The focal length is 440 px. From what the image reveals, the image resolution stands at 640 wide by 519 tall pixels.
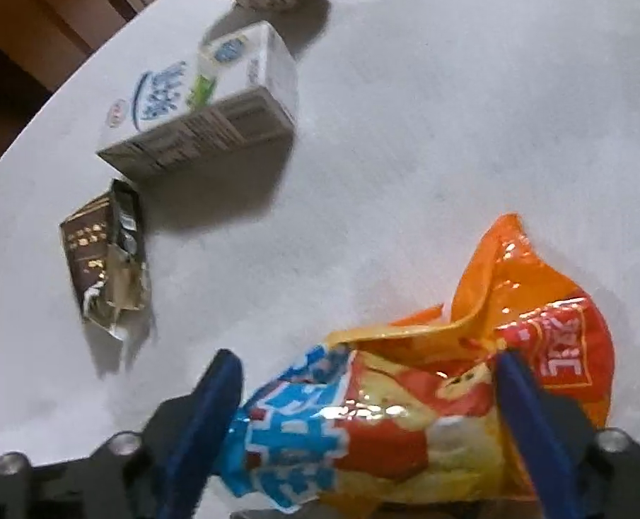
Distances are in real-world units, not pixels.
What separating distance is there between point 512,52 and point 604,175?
8.3 centimetres

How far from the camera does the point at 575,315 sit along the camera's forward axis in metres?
0.12

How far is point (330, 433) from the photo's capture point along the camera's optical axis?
4.05 inches

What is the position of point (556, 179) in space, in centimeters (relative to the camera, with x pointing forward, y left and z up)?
(16.3, -10.0, 3.4)

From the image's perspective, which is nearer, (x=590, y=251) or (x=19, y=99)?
(x=590, y=251)

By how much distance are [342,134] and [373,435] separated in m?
0.15

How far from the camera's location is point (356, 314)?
0.577 feet

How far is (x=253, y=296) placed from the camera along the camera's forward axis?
0.19 metres

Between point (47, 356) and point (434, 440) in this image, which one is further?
point (47, 356)

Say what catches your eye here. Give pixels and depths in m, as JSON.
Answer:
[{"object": "table", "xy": [514, 118], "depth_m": 0.178}, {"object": "carton", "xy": [210, 104], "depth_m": 0.191}]

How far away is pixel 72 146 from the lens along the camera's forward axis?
289 millimetres

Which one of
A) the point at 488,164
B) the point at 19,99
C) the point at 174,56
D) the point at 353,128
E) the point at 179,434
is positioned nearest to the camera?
the point at 179,434

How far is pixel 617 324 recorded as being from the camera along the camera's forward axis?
0.14m

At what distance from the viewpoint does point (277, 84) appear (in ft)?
0.66

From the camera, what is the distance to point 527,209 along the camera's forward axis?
16.4cm

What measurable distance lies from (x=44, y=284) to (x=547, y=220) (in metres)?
0.30

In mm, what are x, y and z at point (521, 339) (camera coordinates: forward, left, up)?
(123, -62, -25)

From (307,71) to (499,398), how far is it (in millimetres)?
197
